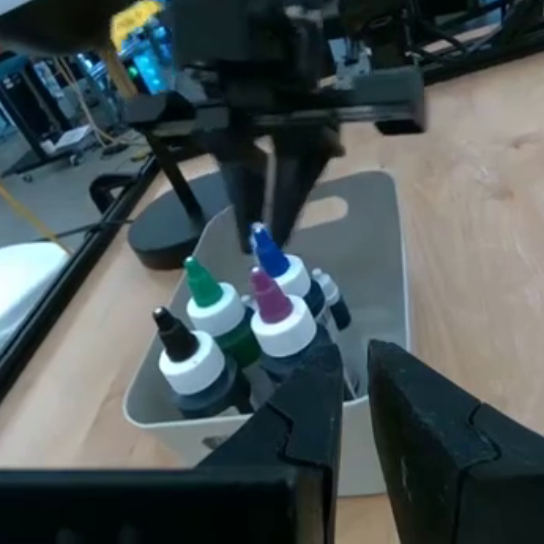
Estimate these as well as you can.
how far up or down should you move the gripper, in its own frame, to line up on the bottle at 201,372? Report lengths in m. down: 0.067 m
if the hand moves 0.053 m straight ahead, does it still fall short of the bottle at 201,372
Yes or no? yes
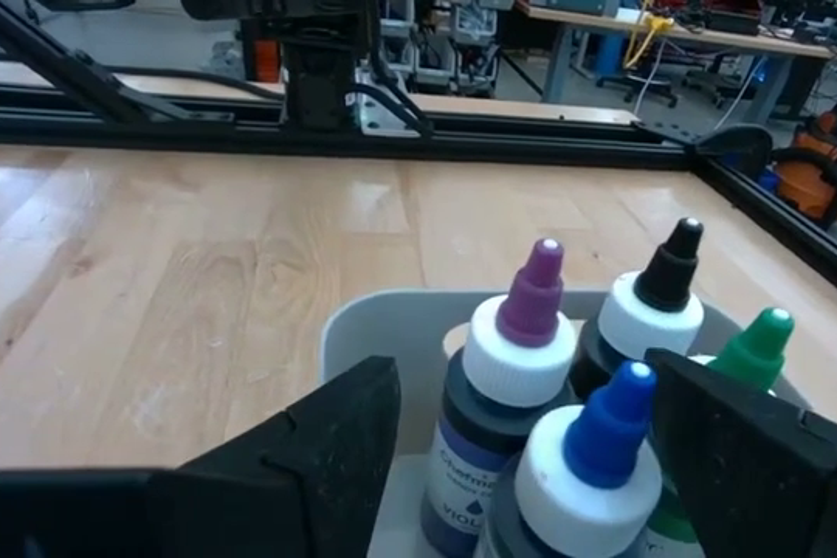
how far up or down should you move the gripper, in its own frame, to line up on the white cap at 515,372? Report lengths in m. down: 0.005 m
if the hand moves 0.02 m straight ahead, does it still fall short of the white cap at 515,372
Yes or no? no
